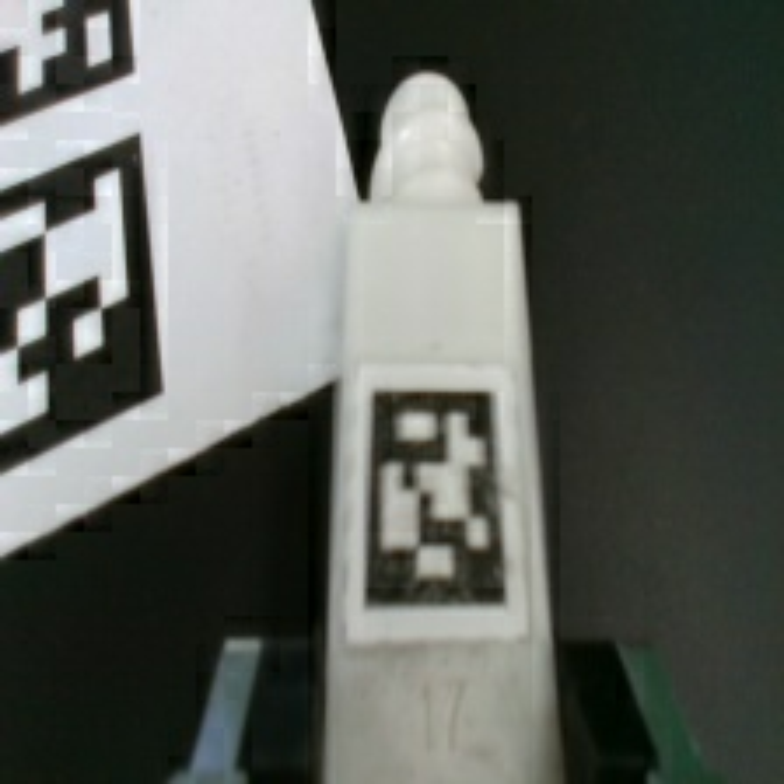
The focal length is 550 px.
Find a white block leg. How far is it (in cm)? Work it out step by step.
Position in the image: (439, 351)
Edge pixels: (334, 428), (537, 428)
Size in the image = 537 - 334 = 203 px
Real size ≈ 3.1 cm
Depth = focal length * real size / size in the image = 550 * 3.1 / 203 = 8.4 cm
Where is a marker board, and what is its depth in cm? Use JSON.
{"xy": [141, 281], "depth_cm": 12.9}
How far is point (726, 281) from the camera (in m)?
0.128
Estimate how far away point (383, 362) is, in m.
0.079
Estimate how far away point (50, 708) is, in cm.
10.0
